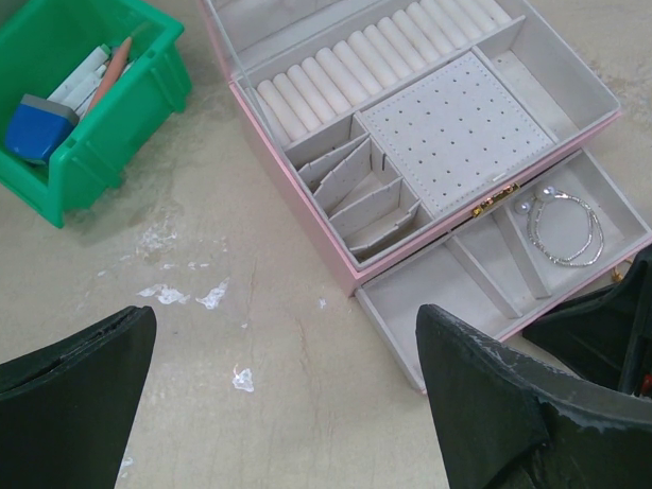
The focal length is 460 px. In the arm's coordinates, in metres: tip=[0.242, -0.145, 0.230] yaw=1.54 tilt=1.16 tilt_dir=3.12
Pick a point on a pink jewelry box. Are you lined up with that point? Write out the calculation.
Pink jewelry box: pixel (401, 180)
Spot straight below the gripper: (301, 360)
Error right in the image ≈ 0.070 m
Error up in the image ≈ 0.114 m
Image right, in the arm's axes = (cos(yaw), sin(yaw)) = (cos(1.54), sin(1.54)) = (0.031, 1.000)
Image up, in the arm's axes = (-sin(yaw), cos(yaw)) = (-1.000, 0.031)
Move = error right × image right + error up × image up = 0.070 × (0.031, 1.000) + 0.114 × (-1.000, 0.031) = (-0.112, 0.074) m
Goal = tip + move = (0.242, -0.145) + (-0.112, 0.074) = (0.130, -0.071) m
Length of the move = √((-0.112)² + 0.074²) = 0.134 m
Lined up (within 0.02 m)? 0.134 ≥ 0.02, so no
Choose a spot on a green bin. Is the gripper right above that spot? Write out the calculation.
Green bin: pixel (83, 14)
Spot straight below the gripper: (301, 360)
Error right in the image ≈ -0.191 m
Error up in the image ≈ 0.284 m
Image right, in the arm's axes = (cos(yaw), sin(yaw)) = (cos(1.54), sin(1.54)) = (0.031, 1.000)
Image up, in the arm's axes = (-sin(yaw), cos(yaw)) = (-1.000, 0.031)
Move = error right × image right + error up × image up = -0.191 × (0.031, 1.000) + 0.284 × (-1.000, 0.031) = (-0.290, -0.182) m
Goal = tip + move = (0.242, -0.145) + (-0.290, -0.182) = (-0.048, -0.327) m
Length of the move = √((-0.290)² + (-0.182)²) = 0.342 m
Lined up (within 0.02 m)? 0.342 ≥ 0.02, so no
